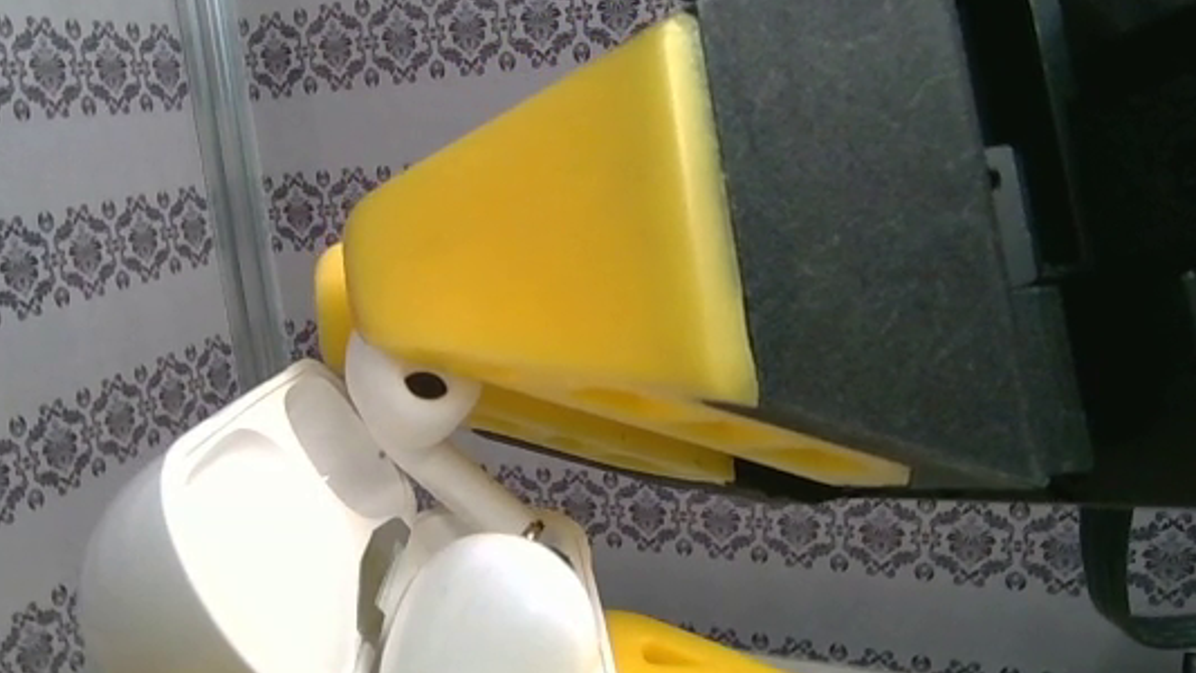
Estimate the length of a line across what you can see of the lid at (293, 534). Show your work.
Actual size ≈ 2.1 cm
Opposite edges: (214, 416), (371, 649)
Size in pixels = sqrt((371 - 214)^2 + (649 - 416)^2) = 281 px
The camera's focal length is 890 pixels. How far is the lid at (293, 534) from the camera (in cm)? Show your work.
Depth = focal length * actual size / size in pixels = 890 * 2.1 / 281 = 6.7 cm
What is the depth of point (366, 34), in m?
0.716
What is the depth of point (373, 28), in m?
0.712
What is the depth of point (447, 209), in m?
0.084
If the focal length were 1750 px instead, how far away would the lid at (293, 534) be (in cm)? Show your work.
Depth = focal length * actual size / size in pixels = 1750 * 2.1 / 281 = 13.1 cm
